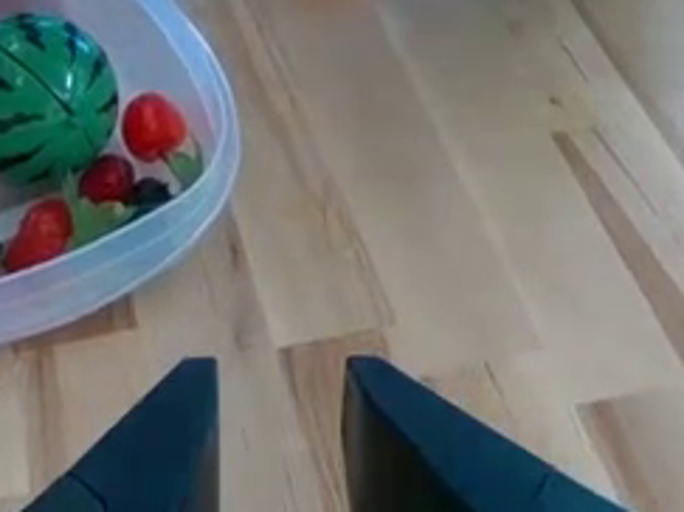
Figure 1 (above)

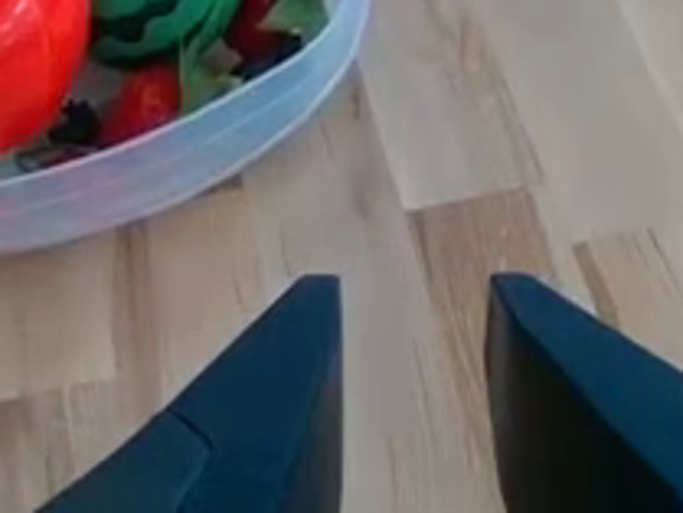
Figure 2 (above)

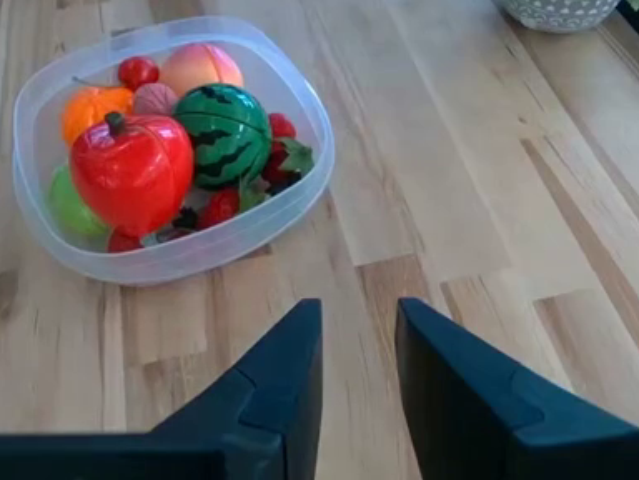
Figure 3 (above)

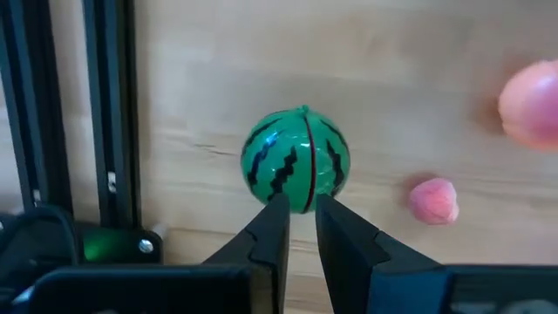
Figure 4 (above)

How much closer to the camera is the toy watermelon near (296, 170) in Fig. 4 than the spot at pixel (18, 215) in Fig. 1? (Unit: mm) 167
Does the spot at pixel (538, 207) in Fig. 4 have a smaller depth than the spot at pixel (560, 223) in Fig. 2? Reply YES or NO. YES
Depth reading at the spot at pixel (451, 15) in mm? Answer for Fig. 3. 443
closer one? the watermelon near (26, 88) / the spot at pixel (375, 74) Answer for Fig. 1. watermelon near (26, 88)
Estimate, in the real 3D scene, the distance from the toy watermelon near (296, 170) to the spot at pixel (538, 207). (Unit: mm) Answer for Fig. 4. 194
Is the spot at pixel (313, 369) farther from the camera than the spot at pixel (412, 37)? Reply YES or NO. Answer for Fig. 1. NO
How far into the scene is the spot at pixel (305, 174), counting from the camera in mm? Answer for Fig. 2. 320
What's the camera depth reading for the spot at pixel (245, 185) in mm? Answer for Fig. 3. 296
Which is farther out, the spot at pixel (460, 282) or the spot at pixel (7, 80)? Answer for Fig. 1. spot at pixel (460, 282)
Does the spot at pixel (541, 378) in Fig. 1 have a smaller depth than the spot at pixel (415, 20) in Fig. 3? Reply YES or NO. YES
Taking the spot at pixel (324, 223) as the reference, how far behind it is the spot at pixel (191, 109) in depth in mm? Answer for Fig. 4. 103
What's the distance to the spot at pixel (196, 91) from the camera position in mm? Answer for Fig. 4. 190
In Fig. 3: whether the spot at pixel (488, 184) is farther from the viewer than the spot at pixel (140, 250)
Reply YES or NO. YES
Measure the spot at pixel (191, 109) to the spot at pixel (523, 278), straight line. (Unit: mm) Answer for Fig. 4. 190
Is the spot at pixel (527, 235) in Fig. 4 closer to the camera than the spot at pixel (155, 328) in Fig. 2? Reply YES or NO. YES
